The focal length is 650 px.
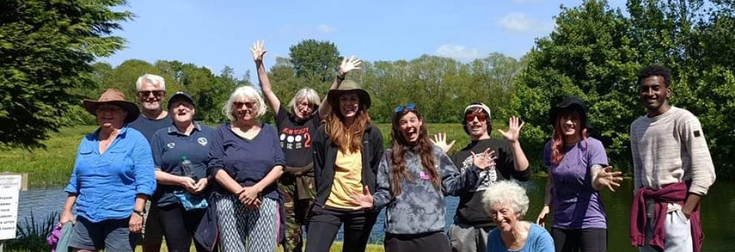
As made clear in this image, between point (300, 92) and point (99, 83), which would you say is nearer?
point (300, 92)

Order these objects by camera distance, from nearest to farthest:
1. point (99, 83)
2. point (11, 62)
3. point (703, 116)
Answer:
point (11, 62), point (99, 83), point (703, 116)

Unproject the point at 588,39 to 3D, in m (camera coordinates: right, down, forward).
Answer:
(11.46, -4.50, 33.53)

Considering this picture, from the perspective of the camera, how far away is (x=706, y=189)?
4.10m

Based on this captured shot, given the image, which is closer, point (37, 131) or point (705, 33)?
point (37, 131)

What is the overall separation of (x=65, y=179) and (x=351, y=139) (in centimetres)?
2224

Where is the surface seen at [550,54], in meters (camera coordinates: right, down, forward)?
(9.94, -3.85, 35.03)

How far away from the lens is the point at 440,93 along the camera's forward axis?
51125 millimetres

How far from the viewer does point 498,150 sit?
4.80 m

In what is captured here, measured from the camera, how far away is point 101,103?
190 inches

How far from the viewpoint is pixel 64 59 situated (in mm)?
10492

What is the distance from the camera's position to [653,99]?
170 inches

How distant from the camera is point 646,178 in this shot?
438cm

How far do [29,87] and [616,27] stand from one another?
2963 centimetres

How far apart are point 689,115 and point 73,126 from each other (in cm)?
1035

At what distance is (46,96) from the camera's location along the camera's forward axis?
1046cm

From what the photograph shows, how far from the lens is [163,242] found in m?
8.98

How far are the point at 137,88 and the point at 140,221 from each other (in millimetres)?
1097

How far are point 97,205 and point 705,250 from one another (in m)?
12.7

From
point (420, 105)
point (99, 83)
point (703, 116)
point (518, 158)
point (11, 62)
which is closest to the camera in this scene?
point (518, 158)

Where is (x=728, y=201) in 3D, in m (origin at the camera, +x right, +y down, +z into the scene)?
(12.02, 2.50, 21.52)

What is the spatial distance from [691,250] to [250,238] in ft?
10.1

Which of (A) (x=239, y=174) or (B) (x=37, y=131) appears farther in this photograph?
(B) (x=37, y=131)
